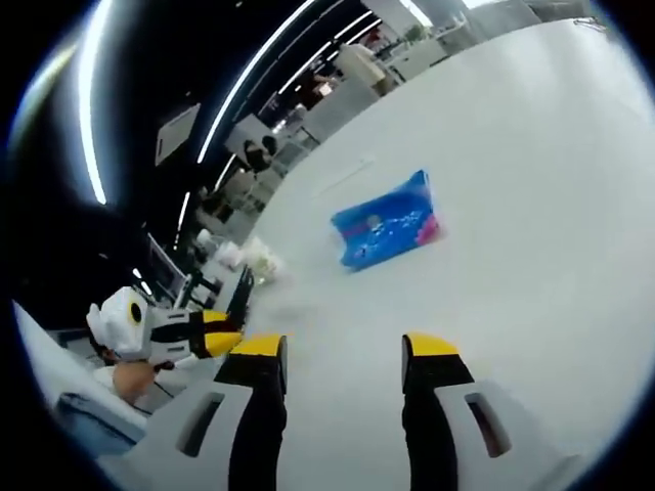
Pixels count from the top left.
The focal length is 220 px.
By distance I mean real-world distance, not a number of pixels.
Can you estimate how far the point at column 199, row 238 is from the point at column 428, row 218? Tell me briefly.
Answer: They're about 43.7 cm apart.
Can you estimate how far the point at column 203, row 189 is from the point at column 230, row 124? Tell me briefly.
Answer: They're about 181.5 cm apart.
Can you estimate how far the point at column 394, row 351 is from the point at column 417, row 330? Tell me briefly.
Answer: They're about 2.5 cm apart.
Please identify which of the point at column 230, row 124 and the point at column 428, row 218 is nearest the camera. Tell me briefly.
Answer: Going with the point at column 428, row 218.
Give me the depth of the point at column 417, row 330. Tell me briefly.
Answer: Roughly 15.4 cm from the viewpoint.
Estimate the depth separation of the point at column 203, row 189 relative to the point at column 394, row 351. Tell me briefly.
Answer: 445.7 cm farther.
